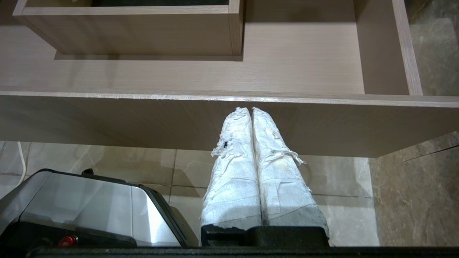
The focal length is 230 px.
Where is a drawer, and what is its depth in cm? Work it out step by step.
Pixel: (86, 27)
Edge pixels: (29, 27), (242, 27)
Apparent size = 242 - 29 = 213 px
True size ~ 40.2 cm
Distance = focal length * true size / apparent size = 230 * 40.2 / 213 = 43.4 cm
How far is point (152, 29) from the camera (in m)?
0.419
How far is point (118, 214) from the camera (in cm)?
42.6
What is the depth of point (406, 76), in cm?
34.6
